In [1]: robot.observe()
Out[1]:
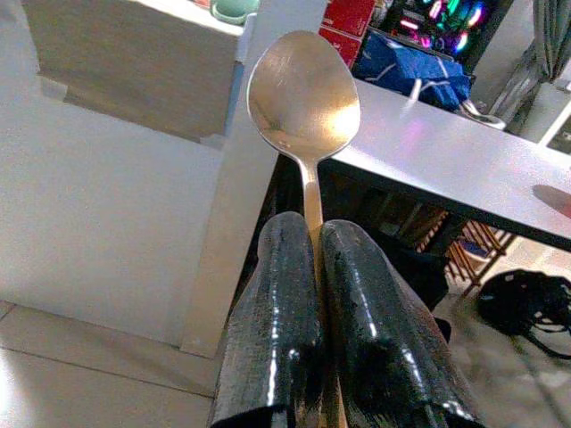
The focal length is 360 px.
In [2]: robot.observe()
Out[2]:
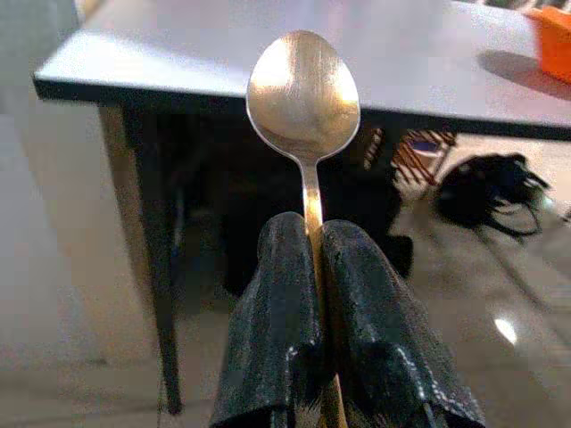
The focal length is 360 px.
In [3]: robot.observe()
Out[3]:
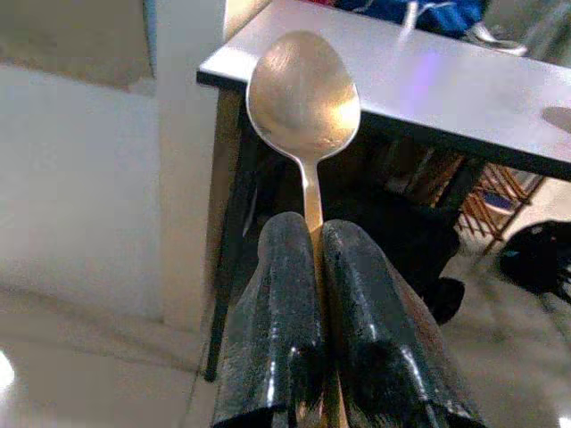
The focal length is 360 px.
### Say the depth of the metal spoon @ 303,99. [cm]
13.3

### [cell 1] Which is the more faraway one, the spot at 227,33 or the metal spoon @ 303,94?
spot at 227,33

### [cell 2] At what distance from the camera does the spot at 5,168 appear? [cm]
46.2

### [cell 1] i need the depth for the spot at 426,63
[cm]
108.3

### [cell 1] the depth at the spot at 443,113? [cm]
105.5

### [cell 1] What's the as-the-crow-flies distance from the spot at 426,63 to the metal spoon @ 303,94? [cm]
110.1

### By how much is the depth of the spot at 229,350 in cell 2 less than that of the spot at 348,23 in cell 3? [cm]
74.4

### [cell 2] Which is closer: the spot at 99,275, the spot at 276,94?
spot at 276,94

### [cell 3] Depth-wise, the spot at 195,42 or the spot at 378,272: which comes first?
spot at 378,272

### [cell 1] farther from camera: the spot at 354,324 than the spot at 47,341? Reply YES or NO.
NO.

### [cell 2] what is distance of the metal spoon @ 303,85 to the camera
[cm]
13.2

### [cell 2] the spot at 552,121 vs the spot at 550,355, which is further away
spot at 550,355

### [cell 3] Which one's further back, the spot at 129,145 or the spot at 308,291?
spot at 129,145

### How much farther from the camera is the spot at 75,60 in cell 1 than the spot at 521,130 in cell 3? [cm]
12.5

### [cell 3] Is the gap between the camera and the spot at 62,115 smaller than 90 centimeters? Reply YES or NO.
YES.

